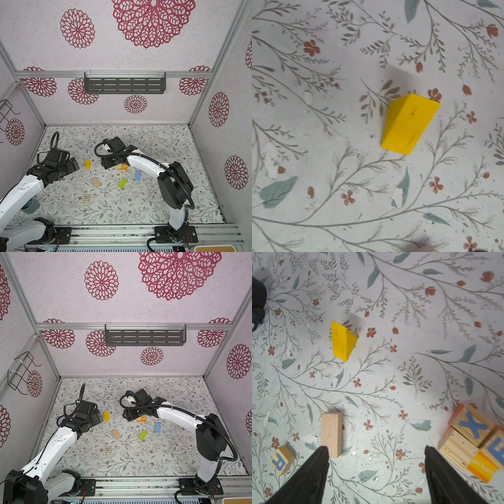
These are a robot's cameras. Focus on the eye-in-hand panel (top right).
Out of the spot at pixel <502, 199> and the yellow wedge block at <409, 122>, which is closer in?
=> The yellow wedge block at <409, 122>
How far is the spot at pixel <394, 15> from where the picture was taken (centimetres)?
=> 27.3 cm
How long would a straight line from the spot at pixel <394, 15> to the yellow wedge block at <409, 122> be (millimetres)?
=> 106 mm
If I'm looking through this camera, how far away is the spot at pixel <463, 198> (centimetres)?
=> 28.3 cm
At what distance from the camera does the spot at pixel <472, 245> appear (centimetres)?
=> 28.2 cm
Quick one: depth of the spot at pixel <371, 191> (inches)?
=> 9.8 in
